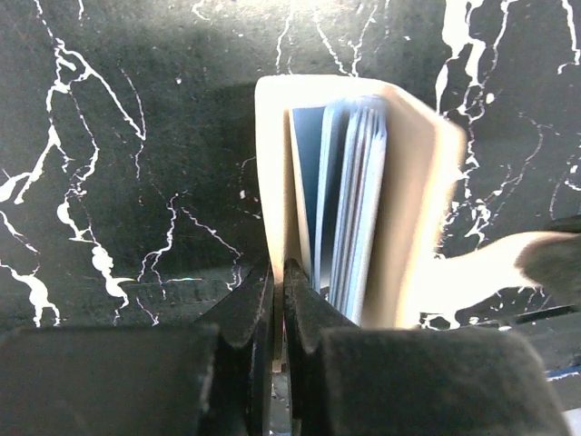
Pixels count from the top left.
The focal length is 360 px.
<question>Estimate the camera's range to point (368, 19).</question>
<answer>roughly 135 mm</answer>
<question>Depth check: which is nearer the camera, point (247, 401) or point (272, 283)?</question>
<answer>point (247, 401)</answer>
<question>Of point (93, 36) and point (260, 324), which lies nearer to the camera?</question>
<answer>point (260, 324)</answer>
